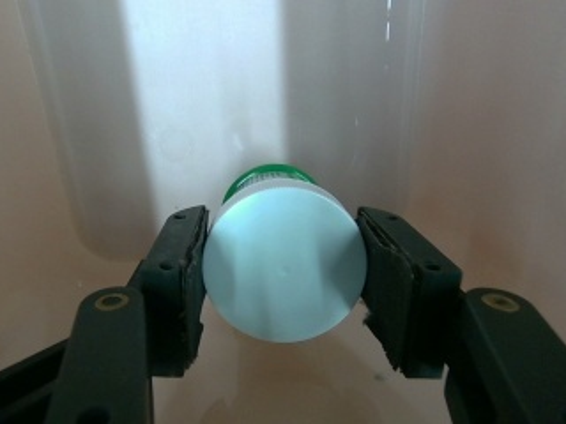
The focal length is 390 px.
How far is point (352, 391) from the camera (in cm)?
20.6
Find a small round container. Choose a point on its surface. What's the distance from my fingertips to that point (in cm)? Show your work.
Where the fingertips would meet: at (277, 233), depth ≈ 11.2 cm
Small round container: at (285, 258), depth ≈ 7.5 cm
Forward = object depth - fingertip depth = 7.5 - 11.2 = -3.7 cm
Right of the fingertips ≈ -0.1 cm
Down from the fingertips ≈ 0.3 cm
Total distance = √(forward² + right² + down²) = √((-3.7)² + (-0.1)² + 0.3²) = 3.7 cm
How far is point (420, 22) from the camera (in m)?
0.14
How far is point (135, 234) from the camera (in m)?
0.17
